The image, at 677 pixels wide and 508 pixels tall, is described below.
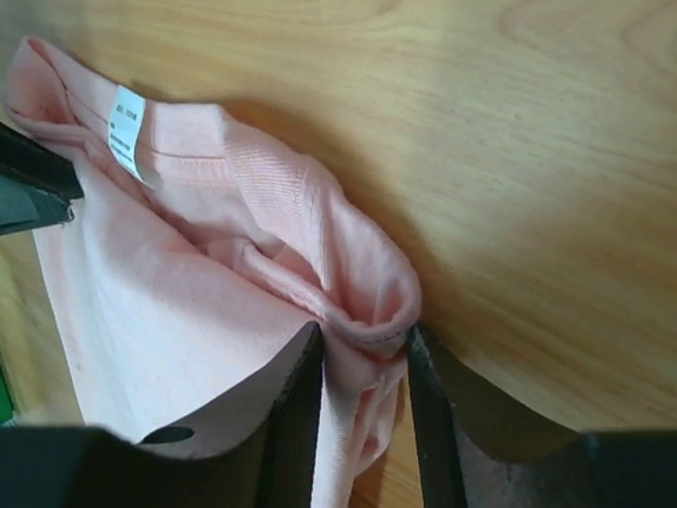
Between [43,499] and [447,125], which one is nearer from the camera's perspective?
[43,499]

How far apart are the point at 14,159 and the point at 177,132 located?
8.7 cm

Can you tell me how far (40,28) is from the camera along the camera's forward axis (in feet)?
0.81

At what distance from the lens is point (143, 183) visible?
0.22 metres

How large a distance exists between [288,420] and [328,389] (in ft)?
0.23

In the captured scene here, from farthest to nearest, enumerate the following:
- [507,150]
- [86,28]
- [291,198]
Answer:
[86,28] > [291,198] > [507,150]

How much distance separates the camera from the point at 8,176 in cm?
21.5

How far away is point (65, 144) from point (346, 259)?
0.16 meters

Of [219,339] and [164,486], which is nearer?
[164,486]

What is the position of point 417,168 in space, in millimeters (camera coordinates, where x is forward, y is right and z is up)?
(130, 19, 21)

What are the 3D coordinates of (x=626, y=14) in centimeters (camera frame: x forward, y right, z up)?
(8.9, 4.9, 4.1)

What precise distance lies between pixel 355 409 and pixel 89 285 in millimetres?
169

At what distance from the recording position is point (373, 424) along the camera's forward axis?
0.17 meters

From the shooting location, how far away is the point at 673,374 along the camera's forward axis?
10.3cm

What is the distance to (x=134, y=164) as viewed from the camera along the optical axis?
20.7 centimetres

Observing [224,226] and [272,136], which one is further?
[224,226]

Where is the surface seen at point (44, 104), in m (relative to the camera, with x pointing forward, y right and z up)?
(0.245, -0.130, 0.066)

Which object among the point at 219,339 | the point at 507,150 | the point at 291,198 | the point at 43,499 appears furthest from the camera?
the point at 219,339

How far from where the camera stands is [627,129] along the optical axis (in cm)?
9.5

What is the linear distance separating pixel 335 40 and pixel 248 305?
3.25 inches

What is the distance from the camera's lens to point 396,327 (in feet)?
0.45

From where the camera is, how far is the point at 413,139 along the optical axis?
0.13 m

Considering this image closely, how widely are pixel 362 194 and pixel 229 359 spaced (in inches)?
2.91
